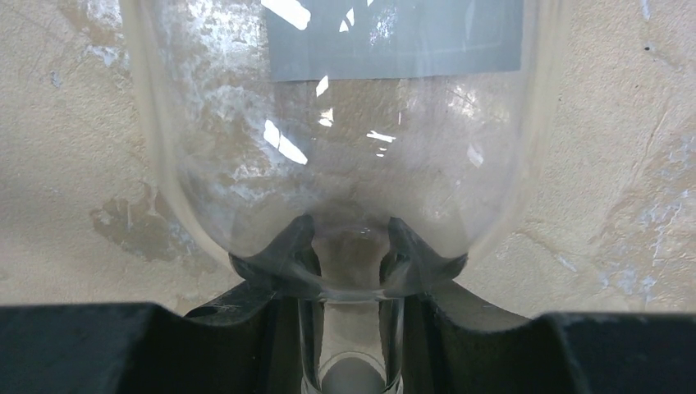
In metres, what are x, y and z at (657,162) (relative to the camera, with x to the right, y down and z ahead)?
(0.119, -0.016, 0.139)

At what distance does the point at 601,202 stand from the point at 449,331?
119 mm

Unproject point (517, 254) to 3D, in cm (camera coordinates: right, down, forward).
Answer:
(7.0, 2.2, 15.2)

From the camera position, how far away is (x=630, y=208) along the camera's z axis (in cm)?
14.5

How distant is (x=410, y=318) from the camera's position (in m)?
0.096

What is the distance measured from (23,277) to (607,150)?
0.258 metres

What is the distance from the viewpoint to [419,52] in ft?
0.416

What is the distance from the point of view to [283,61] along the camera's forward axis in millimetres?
129

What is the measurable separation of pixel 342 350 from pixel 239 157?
0.324ft

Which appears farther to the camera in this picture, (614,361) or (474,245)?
(474,245)

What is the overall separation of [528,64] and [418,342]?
0.343 ft

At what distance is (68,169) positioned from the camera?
0.145 metres

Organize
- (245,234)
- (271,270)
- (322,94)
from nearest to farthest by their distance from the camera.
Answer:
1. (271,270)
2. (322,94)
3. (245,234)

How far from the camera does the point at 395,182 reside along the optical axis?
14.3cm

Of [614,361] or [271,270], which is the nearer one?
[614,361]

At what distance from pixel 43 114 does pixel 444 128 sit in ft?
0.515

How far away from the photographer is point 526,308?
0.526 ft

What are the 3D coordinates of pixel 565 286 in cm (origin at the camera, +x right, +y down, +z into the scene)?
(9.4, 3.8, 15.6)

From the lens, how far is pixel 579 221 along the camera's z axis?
0.147 metres

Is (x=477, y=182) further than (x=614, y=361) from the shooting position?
Yes

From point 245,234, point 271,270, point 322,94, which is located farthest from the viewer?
point 245,234

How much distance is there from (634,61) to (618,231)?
0.067 m

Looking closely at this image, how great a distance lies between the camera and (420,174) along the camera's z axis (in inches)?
5.62
